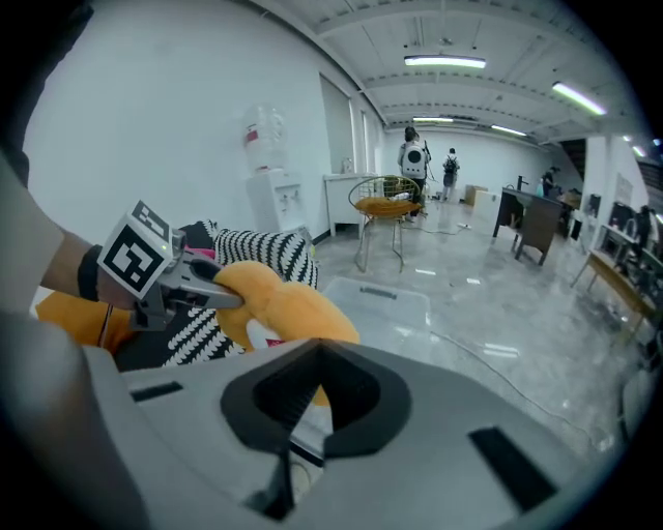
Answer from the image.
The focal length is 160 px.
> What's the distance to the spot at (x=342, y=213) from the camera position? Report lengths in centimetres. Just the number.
196
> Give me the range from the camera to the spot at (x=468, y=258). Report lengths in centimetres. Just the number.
132
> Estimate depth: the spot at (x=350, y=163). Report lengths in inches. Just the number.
82
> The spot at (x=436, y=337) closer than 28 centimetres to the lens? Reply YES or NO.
NO
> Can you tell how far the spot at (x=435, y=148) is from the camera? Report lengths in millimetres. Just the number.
3686
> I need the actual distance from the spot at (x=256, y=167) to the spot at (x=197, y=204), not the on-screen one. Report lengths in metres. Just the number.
0.45
